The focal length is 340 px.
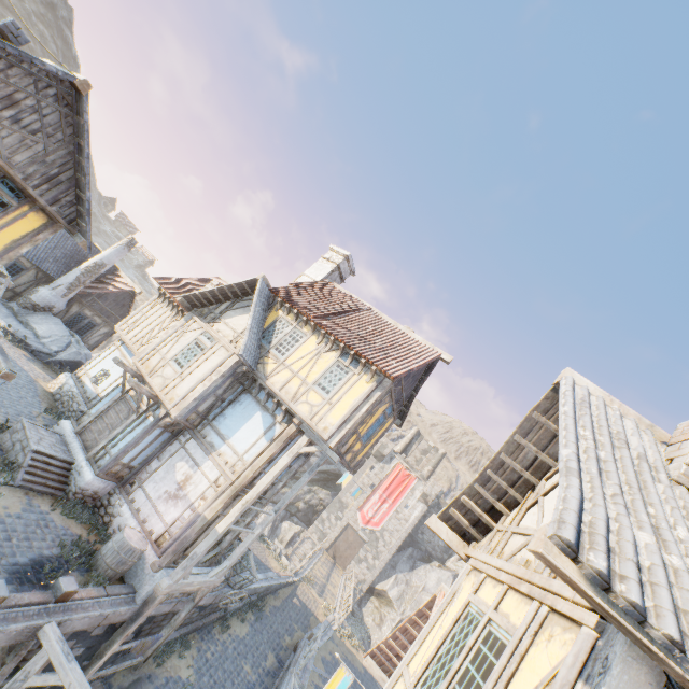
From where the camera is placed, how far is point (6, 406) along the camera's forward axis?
12586 millimetres

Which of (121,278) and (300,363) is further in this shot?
(121,278)

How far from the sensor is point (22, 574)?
7.86 m

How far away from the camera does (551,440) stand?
5.71 m

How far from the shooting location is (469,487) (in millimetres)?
6352

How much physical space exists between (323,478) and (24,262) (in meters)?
37.2

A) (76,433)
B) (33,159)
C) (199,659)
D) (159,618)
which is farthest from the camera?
(199,659)

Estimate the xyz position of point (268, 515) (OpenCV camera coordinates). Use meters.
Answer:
(-2.91, 6.55, 13.22)

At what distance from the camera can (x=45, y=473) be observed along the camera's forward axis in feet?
35.0

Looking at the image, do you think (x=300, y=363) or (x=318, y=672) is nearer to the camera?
(x=300, y=363)

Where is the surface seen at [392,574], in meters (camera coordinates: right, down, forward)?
(5.53, 26.54, 39.78)

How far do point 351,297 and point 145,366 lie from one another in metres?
9.23

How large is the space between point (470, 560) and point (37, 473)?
483 inches

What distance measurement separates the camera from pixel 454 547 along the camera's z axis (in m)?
6.55

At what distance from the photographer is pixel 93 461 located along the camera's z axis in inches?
465

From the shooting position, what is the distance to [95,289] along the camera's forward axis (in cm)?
2261

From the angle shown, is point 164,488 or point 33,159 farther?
point 164,488

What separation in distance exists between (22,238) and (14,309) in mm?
12651

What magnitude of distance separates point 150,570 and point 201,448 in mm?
3714

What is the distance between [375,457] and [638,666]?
43795mm

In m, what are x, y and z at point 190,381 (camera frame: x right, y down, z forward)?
(-5.68, 1.37, 12.66)

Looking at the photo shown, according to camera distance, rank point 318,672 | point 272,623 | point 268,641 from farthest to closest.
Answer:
point 272,623 > point 268,641 > point 318,672

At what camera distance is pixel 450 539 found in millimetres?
6605
